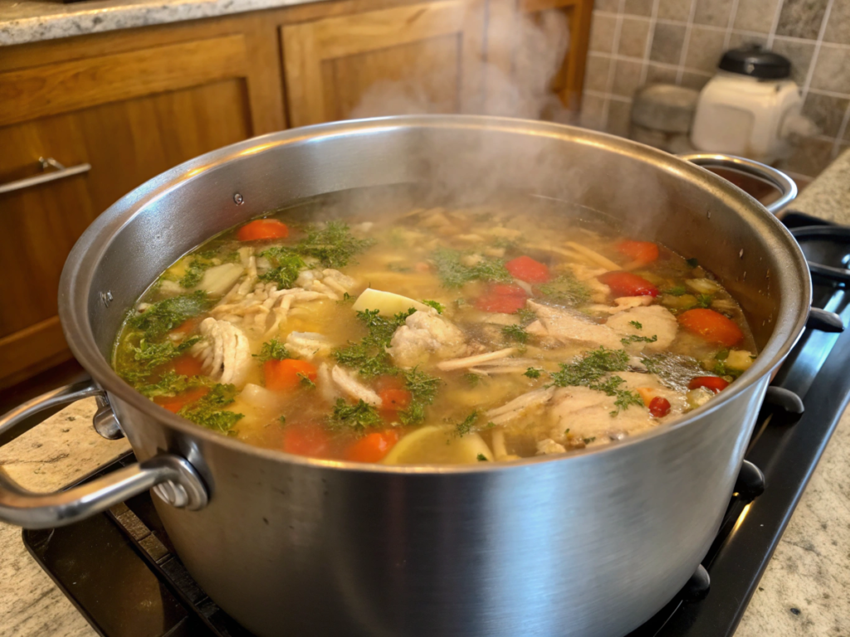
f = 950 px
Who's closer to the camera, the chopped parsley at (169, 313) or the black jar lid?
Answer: the chopped parsley
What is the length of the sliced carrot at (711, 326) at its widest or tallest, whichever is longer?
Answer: approximately 0.036 m
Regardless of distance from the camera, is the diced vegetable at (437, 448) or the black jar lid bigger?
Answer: the black jar lid
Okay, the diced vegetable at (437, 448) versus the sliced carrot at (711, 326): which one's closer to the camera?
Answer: the diced vegetable
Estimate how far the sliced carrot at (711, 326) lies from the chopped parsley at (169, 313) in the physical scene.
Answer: approximately 0.294 m
